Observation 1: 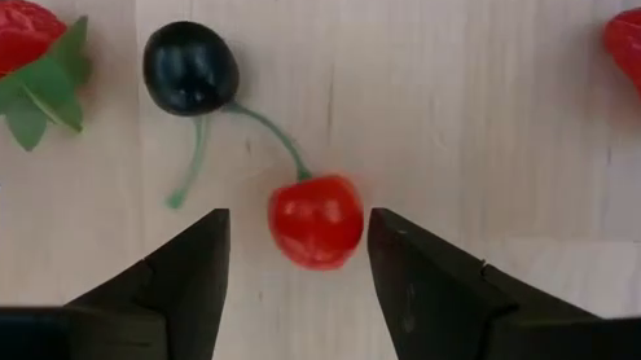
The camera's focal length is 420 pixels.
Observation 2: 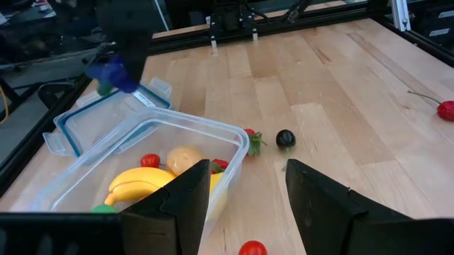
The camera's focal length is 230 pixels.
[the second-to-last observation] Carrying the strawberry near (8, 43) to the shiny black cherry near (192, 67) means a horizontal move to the right in the frame.
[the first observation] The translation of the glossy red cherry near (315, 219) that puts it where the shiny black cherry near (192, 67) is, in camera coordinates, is 3 centimeters to the left, 4 centimeters up and 0 centimeters forward.
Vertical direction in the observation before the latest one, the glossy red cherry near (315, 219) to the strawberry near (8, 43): up.
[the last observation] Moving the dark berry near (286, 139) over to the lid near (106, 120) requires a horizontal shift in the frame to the left.
